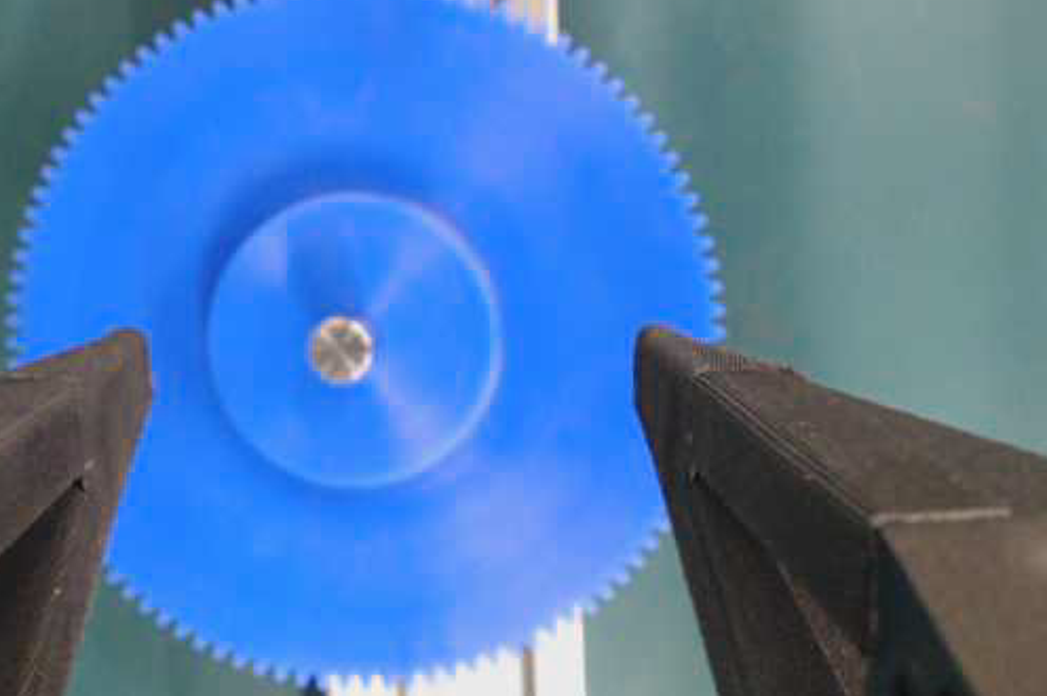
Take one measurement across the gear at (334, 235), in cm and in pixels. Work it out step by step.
True span ≈ 14.7 cm
Endpoints: (230, 7), (520, 642)
Span in pixels = √((520 − 230)² + (642 − 7)²) = 698 px
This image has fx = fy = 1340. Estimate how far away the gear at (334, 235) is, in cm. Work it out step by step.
Distance = focal length × true span / span in pixels = 1340 × 14.7 / 698 = 28.2 cm
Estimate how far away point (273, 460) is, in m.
0.282
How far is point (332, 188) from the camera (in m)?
0.280
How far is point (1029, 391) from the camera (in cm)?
33.3
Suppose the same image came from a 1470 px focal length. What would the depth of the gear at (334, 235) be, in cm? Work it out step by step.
Distance = focal length × true span / span in pixels = 1470 × 14.7 / 698 = 31.0 cm
